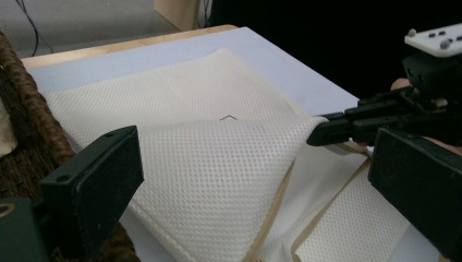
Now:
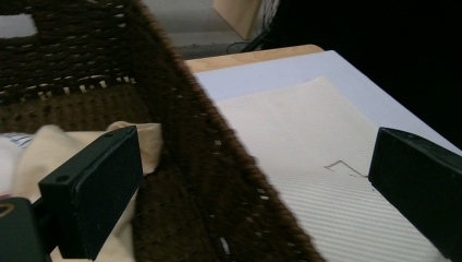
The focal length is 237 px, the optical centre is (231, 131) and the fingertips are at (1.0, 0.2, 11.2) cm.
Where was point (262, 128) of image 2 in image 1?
[154, 98]
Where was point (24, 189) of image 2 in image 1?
out of view
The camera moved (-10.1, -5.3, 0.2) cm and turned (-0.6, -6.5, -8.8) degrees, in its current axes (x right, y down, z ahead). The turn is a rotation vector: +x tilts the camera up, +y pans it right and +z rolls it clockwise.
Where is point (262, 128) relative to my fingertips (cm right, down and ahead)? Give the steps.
Same point in image 1: (154, 98)
Lens distortion: small
Without the rotation = (154, 98) rotated by (0.6, 6.5, 8.8) degrees = (188, 87)
Disparity in x = 188 − 262 = -74 px
Pixels from centre = 188 − 231 = -43 px
Depth = (focal length × move right − pixels from centre × move ahead) ÷ disparity = (237 × (-10.1) − (-43) × 0.2) ÷ (-74) = (-2393.7 − (-8.6)) ÷ (-74) = -2385.1 ÷ (-74) = 32.2 cm
Right of the camera = (x − centre x) × depth ÷ focal length = (262 − 231) × 32.2 ÷ 237 = 4.2 cm
Down from the camera = (y − centre y) × depth ÷ focal length = (128 − 131) × 32.2 ÷ 237 = -0.4 cm
Offset = (right, down, depth) − fingertips = (4.2, -0.4, 32.2) − (1.0, 0.2, 11.2) = (3.2, -0.6, 21.0) cm
Is that point where the fingertips would close? no
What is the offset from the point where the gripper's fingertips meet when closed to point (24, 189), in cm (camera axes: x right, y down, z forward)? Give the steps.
Same point in image 1: out of view, so can't triangulate
Depth ≈ 16.8 cm
Right of the camera ≈ -14.8 cm
Down from the camera ≈ 4.2 cm
Offset = (right, down, depth) − fingertips = (-14.8, 4.2, 16.8) − (1.0, 0.2, 11.2) = (-15.8, 4.0, 5.6) cm
Is that point where the fingertips would close? no
